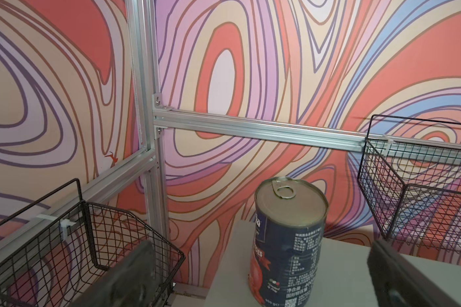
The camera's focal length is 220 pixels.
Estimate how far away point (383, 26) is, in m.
0.403
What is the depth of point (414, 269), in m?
0.075
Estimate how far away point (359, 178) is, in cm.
43.5
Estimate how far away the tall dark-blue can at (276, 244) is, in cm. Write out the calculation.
Actual span ≈ 6.4 cm
Opposite edges: (253, 241), (320, 251)
Span in the image = √((320 - 253)² + (251 - 241)²) = 68 px
Distance = focal length · actual span / span in the image = 220 · 6.4 / 68 = 20.7 cm
